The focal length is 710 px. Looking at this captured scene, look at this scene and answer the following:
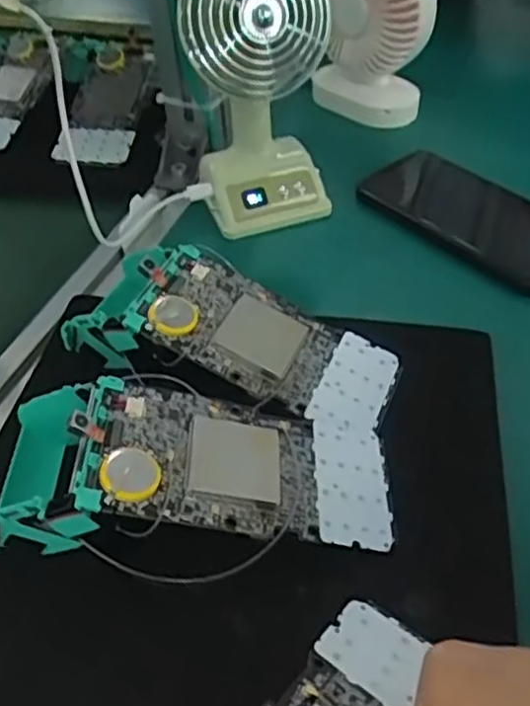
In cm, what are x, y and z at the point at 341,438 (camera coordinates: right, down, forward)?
(3.7, 4.1, 34.2)

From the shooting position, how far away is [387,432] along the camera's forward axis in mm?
353

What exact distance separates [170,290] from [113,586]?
15.1cm

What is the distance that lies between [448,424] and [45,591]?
20.8cm

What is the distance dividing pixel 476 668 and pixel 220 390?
16.8 cm

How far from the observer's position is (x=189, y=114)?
0.55 m

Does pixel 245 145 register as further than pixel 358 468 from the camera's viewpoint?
Yes

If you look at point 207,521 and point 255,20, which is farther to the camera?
point 255,20

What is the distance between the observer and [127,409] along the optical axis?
316 millimetres

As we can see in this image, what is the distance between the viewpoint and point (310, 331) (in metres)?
0.38

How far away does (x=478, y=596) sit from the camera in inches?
11.79

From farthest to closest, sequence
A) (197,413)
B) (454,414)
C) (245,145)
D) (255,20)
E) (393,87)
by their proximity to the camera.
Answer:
(393,87)
(245,145)
(255,20)
(454,414)
(197,413)

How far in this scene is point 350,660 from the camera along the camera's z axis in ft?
0.87

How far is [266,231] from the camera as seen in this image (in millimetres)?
501

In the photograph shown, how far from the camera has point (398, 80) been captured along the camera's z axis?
0.62 m

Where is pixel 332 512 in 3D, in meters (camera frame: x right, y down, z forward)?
(0.029, 0.069, 0.312)

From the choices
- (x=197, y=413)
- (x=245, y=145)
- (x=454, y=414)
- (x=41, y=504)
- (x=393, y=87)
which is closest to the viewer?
(x=41, y=504)

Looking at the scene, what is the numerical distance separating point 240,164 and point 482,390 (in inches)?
9.16

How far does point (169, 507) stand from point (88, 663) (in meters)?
0.07

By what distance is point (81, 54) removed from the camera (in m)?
0.66

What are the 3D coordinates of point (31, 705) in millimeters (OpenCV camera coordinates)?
(-89, 134, 275)

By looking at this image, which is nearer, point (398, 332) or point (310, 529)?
point (310, 529)

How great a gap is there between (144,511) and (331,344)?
14.4cm
